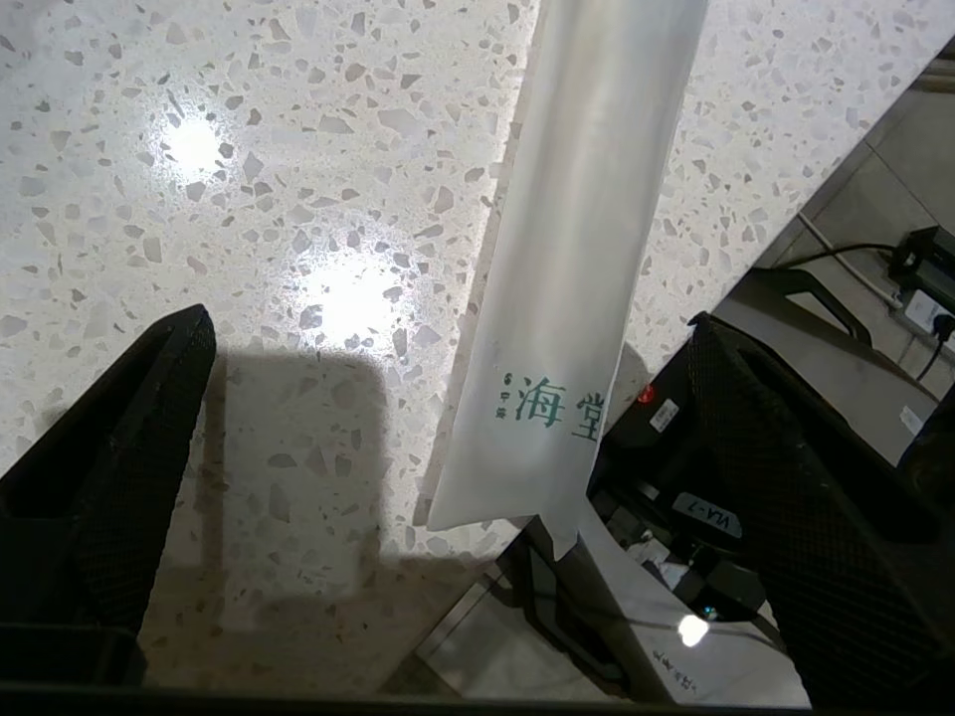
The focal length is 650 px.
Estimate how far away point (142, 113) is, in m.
0.134
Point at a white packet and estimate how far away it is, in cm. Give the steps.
Position in the image: (617, 43)
Opposite edges: (496, 248), (635, 280)
Size in the image = sqrt((635 - 496)**2 + (280 - 248)**2) = 143 px
Real size ~ 2.8 cm
Distance from the camera = focal length * real size / size in the image = 650 * 2.8 / 143 = 12.7 cm
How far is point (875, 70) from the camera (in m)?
0.162
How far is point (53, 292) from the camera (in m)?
0.130
